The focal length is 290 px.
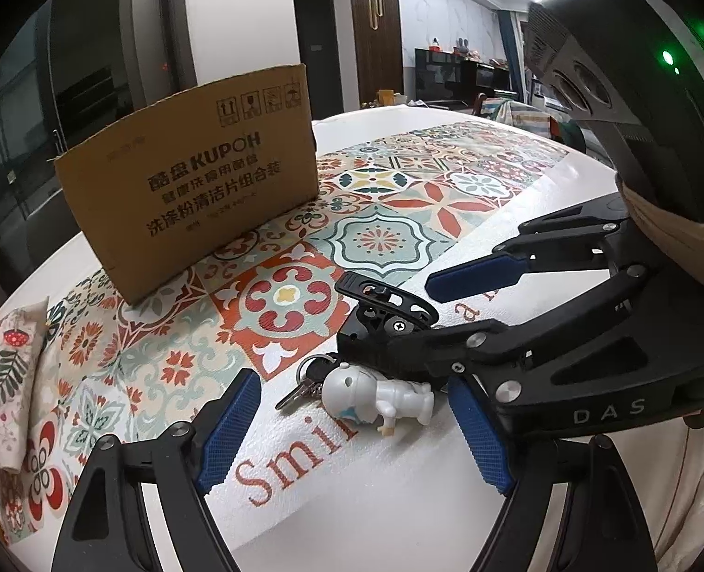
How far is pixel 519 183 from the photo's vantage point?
0.322 metres

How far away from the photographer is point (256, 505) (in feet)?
0.319

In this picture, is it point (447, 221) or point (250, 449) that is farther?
point (447, 221)

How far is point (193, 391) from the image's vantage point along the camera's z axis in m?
0.143

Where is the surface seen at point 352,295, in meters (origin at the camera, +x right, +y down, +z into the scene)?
(0.000, 0.004, 0.126)

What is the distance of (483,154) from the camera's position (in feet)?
1.347

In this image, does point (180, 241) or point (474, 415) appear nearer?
point (474, 415)

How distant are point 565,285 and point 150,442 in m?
0.268

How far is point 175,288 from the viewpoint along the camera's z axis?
21.2cm

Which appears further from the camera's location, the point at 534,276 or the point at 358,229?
the point at 358,229

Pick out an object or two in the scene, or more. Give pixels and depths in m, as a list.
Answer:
- white figurine keychain [381,397]: 0.116 m

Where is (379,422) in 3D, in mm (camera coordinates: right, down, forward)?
(13, 66, 127)

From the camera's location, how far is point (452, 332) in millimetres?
100

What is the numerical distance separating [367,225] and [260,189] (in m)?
0.106

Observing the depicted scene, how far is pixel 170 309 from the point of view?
0.195 m

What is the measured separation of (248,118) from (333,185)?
14.5 centimetres

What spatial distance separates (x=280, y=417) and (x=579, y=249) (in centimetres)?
16.6

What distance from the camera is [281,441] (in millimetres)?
122
